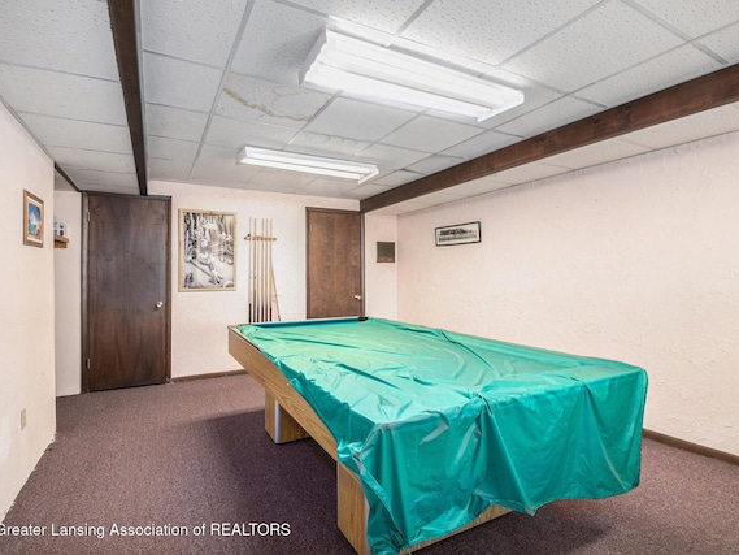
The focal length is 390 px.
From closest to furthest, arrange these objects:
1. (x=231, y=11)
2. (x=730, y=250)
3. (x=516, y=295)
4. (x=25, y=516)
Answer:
1. (x=231, y=11)
2. (x=25, y=516)
3. (x=730, y=250)
4. (x=516, y=295)

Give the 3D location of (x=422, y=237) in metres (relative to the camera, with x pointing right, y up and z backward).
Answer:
(0.73, 0.55, -5.41)

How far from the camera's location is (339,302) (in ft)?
17.9

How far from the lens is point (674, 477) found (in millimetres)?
2360

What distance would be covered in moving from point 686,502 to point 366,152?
3105 millimetres

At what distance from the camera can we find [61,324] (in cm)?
404

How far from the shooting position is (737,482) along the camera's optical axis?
90.2 inches

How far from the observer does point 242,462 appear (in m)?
2.59

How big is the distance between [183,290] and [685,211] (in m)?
4.73

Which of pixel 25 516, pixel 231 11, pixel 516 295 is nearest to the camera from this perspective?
pixel 231 11

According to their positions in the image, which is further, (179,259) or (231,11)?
(179,259)

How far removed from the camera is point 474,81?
2.04 metres

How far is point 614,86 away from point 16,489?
398cm

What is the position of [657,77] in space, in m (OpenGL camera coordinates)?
(1.53, 1.06, -2.10)

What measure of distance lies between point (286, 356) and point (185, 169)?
8.66ft

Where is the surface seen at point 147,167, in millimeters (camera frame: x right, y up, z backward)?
(-1969, 977, -3480)

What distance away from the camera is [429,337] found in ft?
9.78

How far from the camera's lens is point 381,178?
427 centimetres

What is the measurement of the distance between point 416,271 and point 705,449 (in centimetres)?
353

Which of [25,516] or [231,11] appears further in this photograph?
[25,516]

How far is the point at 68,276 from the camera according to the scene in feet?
13.3

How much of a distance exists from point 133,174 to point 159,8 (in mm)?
2482

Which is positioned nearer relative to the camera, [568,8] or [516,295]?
[568,8]
